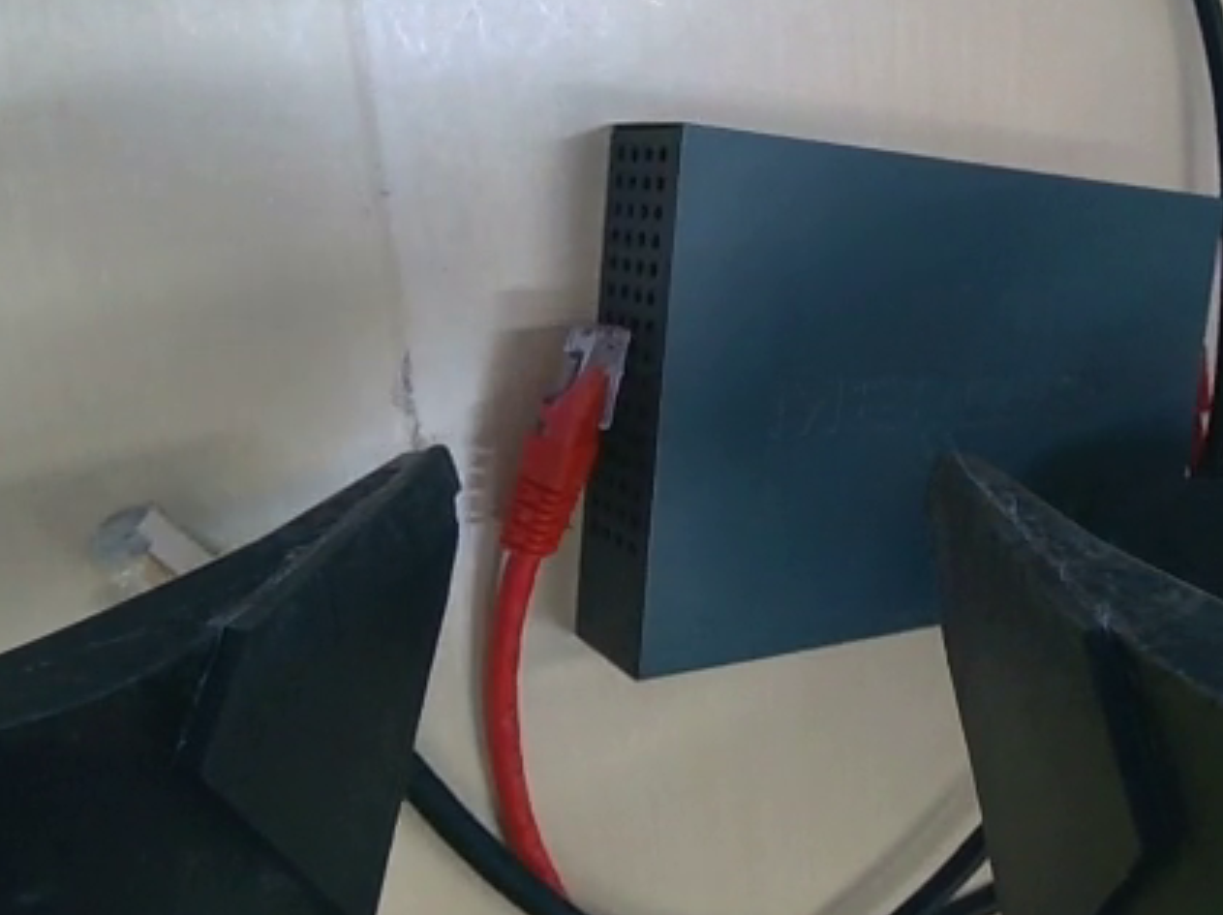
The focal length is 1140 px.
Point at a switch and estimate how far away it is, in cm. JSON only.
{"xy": [933, 367], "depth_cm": 23.2}
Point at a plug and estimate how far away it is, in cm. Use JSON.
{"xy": [565, 454], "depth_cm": 19.9}
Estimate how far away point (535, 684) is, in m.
0.218
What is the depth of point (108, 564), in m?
0.172
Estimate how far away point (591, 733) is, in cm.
22.7
